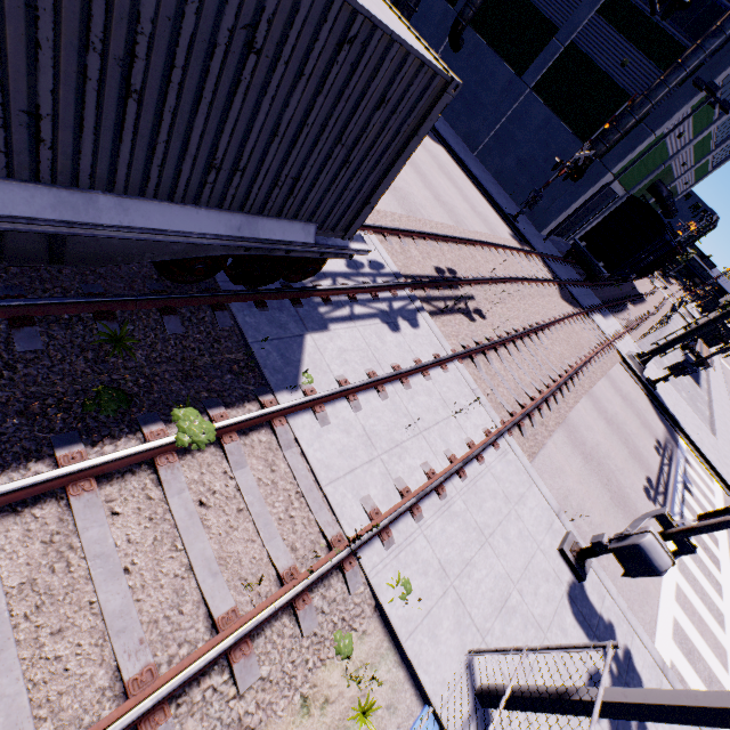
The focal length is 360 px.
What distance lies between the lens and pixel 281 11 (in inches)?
121

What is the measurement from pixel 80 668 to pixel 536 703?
4.66 meters

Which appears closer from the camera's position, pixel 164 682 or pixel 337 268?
pixel 164 682

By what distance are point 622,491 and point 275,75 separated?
13.4m

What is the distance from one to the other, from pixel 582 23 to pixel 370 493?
30.4 m

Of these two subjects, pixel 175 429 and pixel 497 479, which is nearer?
pixel 175 429

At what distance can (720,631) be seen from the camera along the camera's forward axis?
994cm

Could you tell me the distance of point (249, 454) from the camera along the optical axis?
4.83 m

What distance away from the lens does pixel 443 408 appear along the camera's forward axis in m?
7.75

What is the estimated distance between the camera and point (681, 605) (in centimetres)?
952

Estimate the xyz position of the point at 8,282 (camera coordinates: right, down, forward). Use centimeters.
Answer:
(-415, -96, 425)

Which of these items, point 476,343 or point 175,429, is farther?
point 476,343

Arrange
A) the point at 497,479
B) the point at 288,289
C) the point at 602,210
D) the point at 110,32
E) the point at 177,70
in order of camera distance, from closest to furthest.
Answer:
the point at 110,32, the point at 177,70, the point at 288,289, the point at 497,479, the point at 602,210

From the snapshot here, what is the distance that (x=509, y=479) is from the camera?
7730 mm

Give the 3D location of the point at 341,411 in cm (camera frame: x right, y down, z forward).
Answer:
(-39, 77, 609)

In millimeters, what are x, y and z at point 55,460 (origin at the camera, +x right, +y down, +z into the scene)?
(-3092, 951, 3645)

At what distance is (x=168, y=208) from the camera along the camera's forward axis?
13.0ft

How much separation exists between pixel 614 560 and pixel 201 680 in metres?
9.49

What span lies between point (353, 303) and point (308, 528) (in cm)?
474

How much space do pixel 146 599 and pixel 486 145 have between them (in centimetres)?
3157

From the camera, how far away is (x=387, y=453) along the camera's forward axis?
6156 mm

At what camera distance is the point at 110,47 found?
8.89ft

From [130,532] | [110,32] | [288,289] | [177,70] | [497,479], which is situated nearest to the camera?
[110,32]
